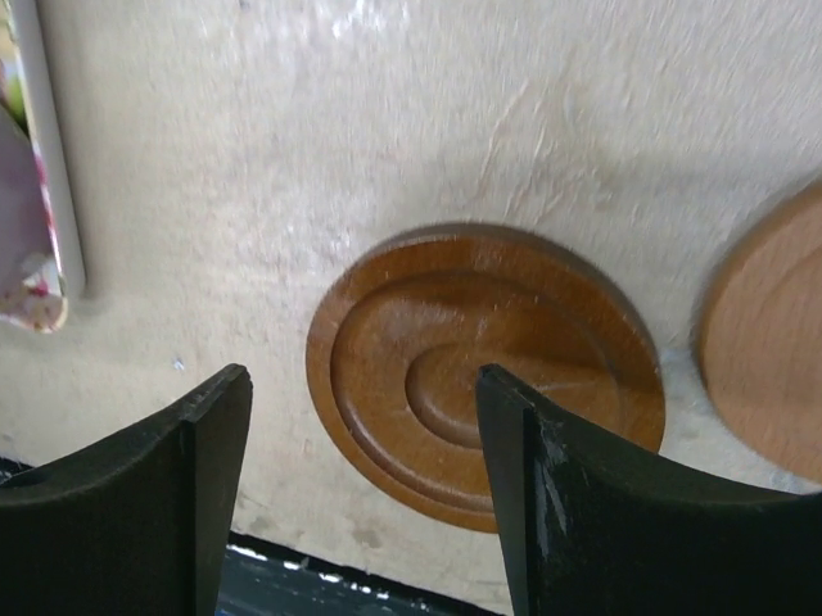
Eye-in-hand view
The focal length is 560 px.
Are the gripper fingertips closer than 20 cm to the light tan round wooden coaster seen at column 802, row 320? (yes/no)
=> yes
Which direction, left or right, aligns the end effector with the reddish-brown ringed wooden coaster seen at column 465, row 295?
=> right
How much approach distance remains between the fingertips and the reddish-brown ringed wooden coaster seen at column 465, row 295?
=> 2.1 cm
